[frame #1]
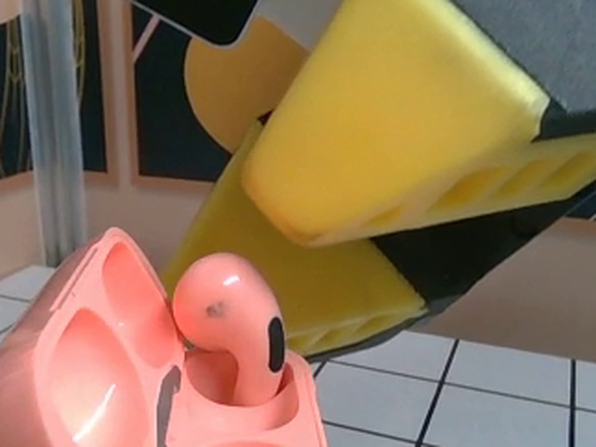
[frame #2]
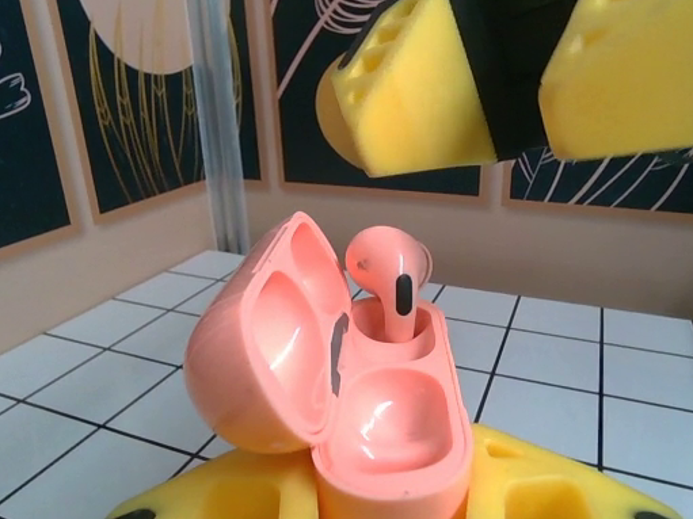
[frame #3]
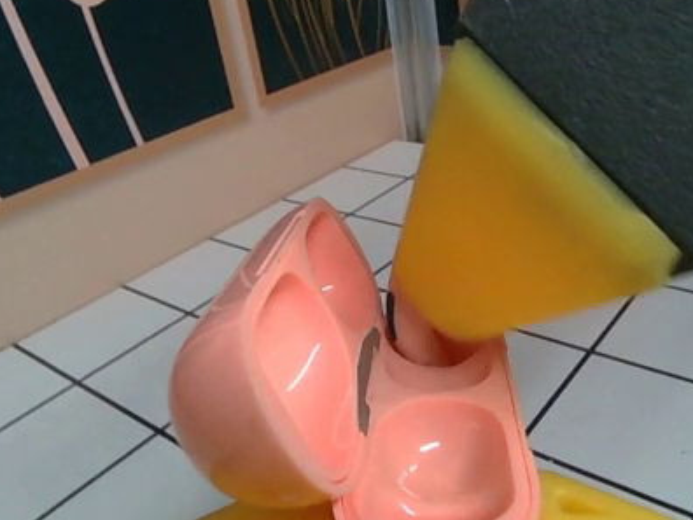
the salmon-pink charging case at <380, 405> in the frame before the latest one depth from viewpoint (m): 0.082
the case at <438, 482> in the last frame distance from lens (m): 0.076
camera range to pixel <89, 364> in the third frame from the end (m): 0.075
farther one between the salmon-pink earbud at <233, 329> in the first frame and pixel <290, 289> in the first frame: pixel <290, 289> in the first frame
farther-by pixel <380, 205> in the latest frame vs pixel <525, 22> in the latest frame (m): 0.639
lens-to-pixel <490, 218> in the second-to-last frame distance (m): 0.734
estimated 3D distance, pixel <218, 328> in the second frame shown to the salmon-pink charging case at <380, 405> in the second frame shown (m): 0.028
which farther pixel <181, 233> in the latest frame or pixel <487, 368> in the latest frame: pixel <181, 233> in the latest frame
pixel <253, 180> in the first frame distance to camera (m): 0.105
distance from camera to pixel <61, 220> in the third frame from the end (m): 0.872
